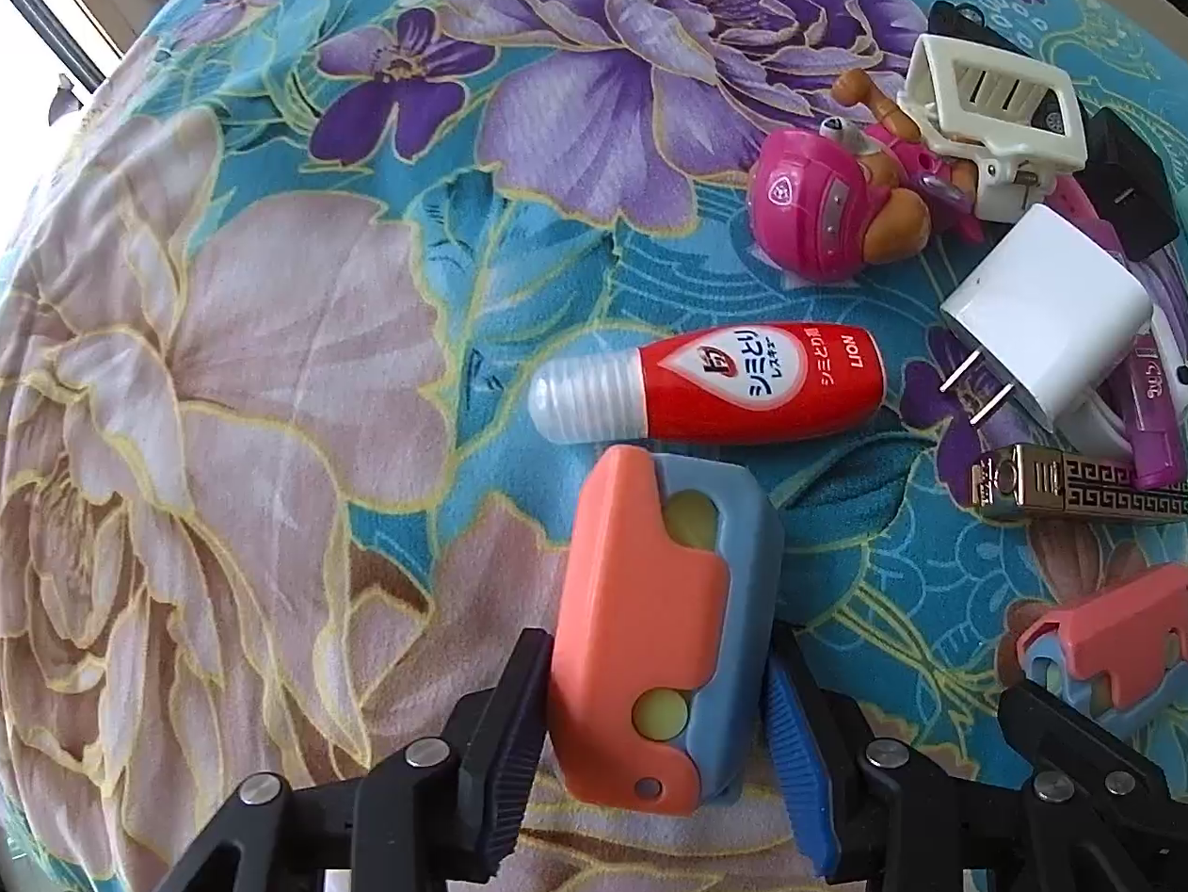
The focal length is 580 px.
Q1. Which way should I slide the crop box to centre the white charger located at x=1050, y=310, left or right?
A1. Right.

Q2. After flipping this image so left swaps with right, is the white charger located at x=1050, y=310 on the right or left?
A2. Left.

